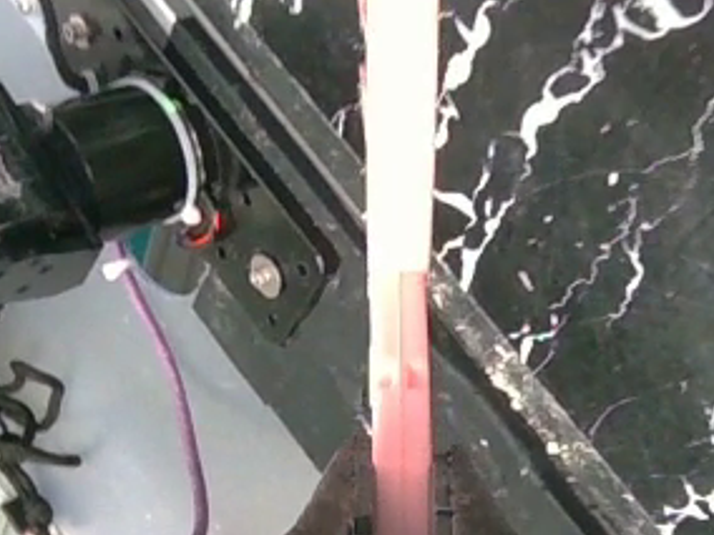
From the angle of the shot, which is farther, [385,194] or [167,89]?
[167,89]

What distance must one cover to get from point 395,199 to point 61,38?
0.390 metres

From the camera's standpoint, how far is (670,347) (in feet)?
0.991

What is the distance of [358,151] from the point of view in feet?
1.230

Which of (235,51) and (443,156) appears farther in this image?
(235,51)

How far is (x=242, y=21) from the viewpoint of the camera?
1.307ft

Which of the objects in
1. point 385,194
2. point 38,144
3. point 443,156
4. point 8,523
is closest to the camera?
point 385,194

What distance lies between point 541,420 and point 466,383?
0.119ft

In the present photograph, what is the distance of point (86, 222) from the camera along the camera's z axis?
39.6 centimetres

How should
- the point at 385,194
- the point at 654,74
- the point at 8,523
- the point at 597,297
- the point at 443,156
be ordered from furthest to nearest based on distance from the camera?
the point at 8,523
the point at 443,156
the point at 597,297
the point at 654,74
the point at 385,194

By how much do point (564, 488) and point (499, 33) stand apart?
0.166 meters

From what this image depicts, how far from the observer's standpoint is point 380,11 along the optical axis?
0.133m

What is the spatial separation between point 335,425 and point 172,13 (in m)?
0.194

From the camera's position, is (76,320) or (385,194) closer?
(385,194)

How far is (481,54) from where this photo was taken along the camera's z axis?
317 millimetres

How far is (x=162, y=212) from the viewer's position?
430mm

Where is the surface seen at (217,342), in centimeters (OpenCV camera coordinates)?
(-7.0, 3.9, 50.4)

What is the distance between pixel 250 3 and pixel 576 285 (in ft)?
0.563

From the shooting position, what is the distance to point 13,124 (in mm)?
386

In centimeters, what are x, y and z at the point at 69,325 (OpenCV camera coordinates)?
(-17.8, 3.7, 62.3)

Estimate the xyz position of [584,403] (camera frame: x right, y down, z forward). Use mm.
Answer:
(79, 47, 337)

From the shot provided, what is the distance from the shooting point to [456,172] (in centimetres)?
34.3

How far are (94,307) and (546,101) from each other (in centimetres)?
36.1
